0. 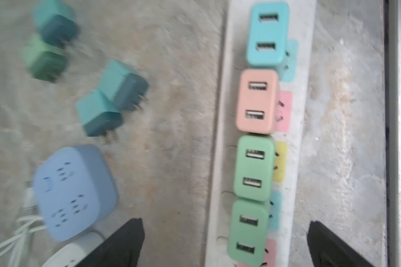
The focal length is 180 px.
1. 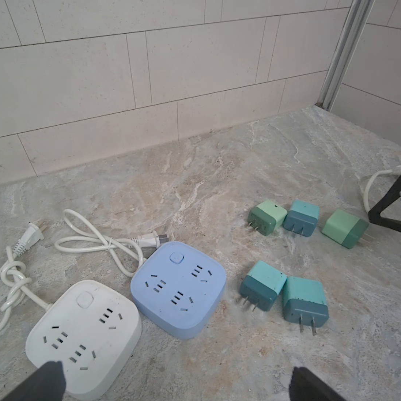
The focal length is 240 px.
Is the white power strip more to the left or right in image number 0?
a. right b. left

a

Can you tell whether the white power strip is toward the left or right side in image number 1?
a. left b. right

a

